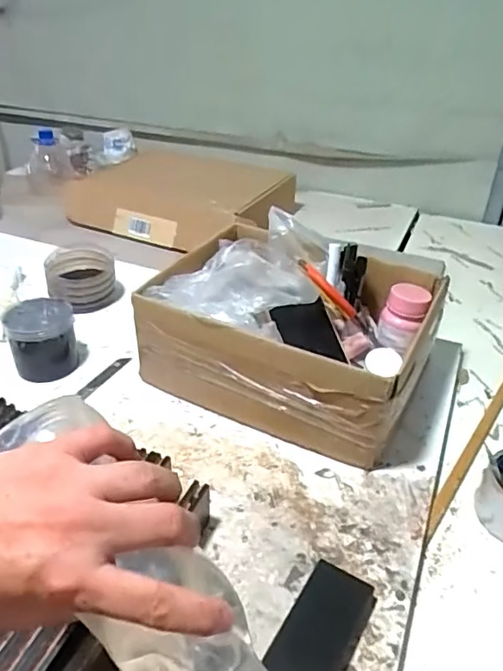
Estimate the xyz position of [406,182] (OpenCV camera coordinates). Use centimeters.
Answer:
(35.4, -35.0, 122.6)

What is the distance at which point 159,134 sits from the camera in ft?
4.75

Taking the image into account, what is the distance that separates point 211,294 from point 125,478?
1.260 ft

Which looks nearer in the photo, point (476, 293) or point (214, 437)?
point (214, 437)

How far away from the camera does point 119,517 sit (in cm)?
24.7

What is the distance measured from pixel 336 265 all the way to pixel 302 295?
10.1cm

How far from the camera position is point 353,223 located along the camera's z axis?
127.4cm

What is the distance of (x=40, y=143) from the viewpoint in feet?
4.58

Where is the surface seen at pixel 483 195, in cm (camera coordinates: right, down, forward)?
(51.0, -30.7, 118.1)

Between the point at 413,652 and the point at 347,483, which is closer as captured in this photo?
the point at 413,652

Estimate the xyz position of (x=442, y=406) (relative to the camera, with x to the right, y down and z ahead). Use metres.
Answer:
(0.238, 0.089, 0.669)

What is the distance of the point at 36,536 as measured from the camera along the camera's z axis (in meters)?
0.23

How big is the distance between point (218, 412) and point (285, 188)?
66.3 cm

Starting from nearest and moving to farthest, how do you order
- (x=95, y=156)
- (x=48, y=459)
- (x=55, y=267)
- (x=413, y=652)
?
(x=48, y=459), (x=413, y=652), (x=55, y=267), (x=95, y=156)

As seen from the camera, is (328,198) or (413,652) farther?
(328,198)

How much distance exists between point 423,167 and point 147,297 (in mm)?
844

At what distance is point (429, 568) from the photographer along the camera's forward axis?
0.50m

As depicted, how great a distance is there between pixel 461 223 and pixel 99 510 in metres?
1.15

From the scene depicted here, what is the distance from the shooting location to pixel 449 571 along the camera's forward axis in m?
0.50

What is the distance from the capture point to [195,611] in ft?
0.79

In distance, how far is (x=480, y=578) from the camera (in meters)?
0.49

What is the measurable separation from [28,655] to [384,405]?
0.35 metres

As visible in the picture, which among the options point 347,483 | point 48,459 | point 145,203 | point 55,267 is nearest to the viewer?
point 48,459
